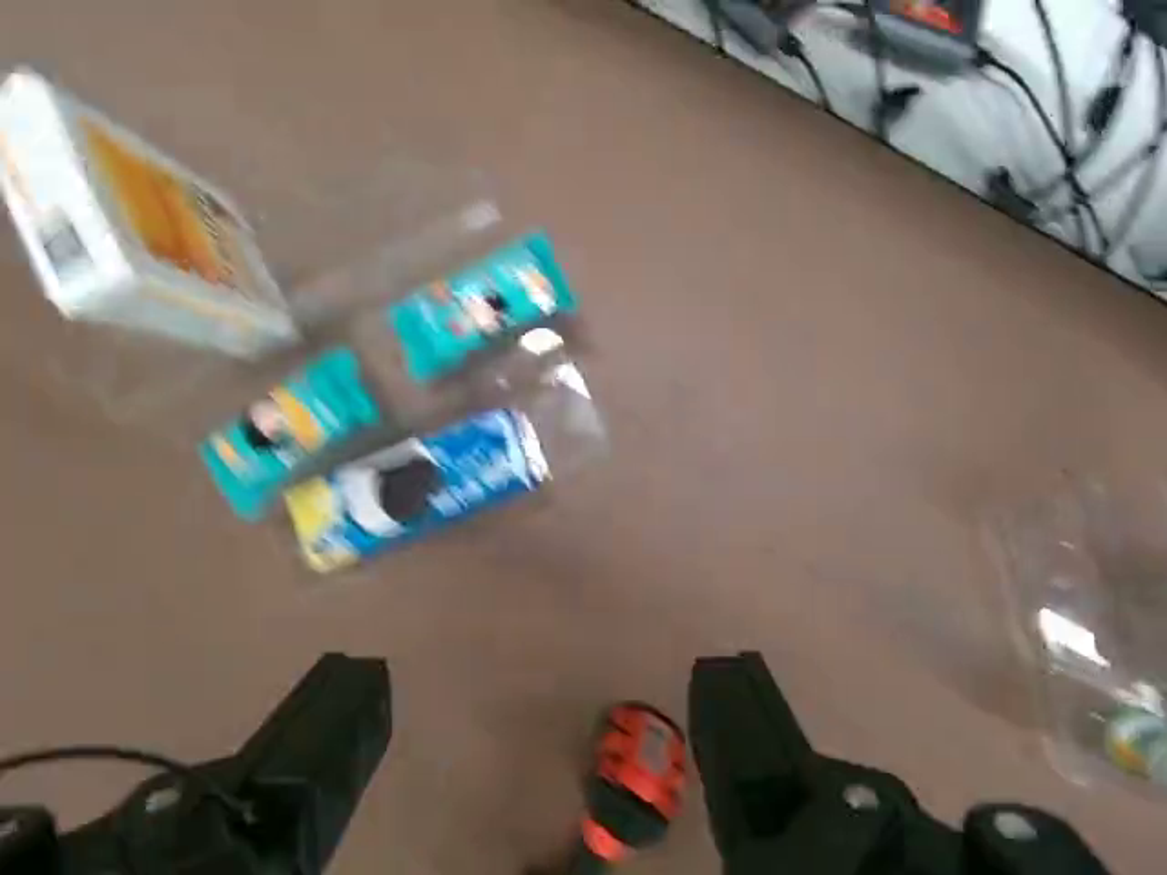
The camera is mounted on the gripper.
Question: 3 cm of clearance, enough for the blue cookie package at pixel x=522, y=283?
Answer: no

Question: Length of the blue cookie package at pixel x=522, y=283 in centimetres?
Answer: 11.9 cm

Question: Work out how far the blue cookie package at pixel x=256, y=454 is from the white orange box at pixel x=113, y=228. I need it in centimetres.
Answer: 20.4 cm

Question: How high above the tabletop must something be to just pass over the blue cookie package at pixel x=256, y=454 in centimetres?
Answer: 12.9 cm

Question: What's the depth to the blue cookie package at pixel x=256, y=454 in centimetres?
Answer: 47.8 cm

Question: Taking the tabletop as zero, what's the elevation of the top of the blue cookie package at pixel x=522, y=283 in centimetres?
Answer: 12.8 cm

